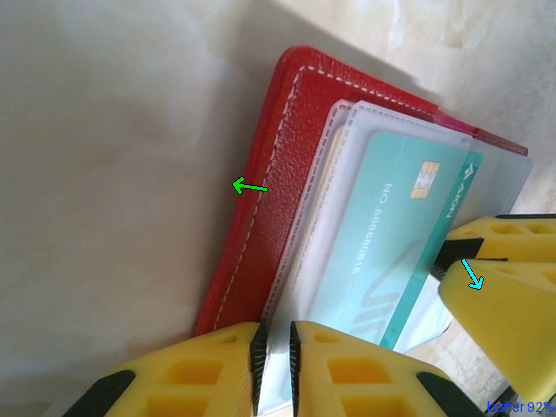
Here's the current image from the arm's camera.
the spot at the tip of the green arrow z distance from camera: 75 millimeters.
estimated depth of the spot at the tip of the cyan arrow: 104 millimeters.
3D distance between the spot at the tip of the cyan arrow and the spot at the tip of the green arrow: 83 millimeters.
